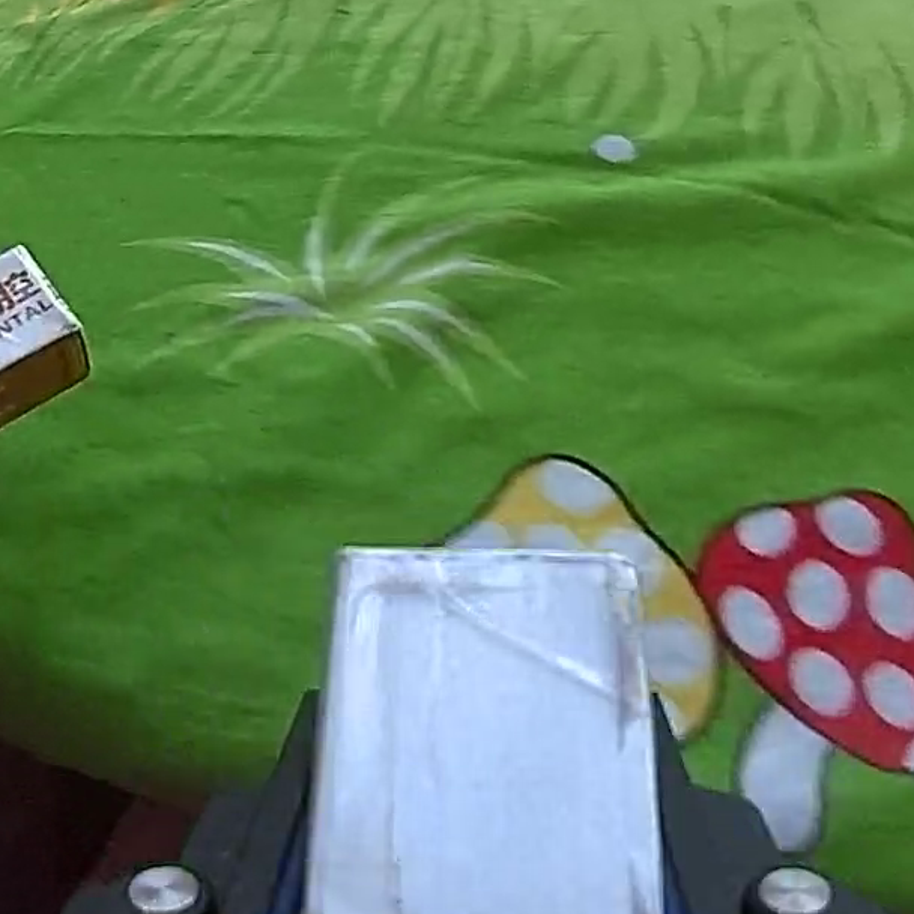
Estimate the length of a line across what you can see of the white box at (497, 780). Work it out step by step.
Actual size ≈ 3.2 cm
Edges: (314, 780), (654, 780)
Apparent size = 654 - 314 = 340 px
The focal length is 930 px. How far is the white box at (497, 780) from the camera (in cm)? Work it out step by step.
Depth = focal length * actual size / apparent size = 930 * 3.2 / 340 = 8.8 cm
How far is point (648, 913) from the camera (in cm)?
7.4
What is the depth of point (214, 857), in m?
0.082
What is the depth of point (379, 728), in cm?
8.6
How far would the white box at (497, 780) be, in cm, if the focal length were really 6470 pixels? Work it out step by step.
Depth = focal length * actual size / apparent size = 6470 * 3.2 / 340 = 60.9 cm
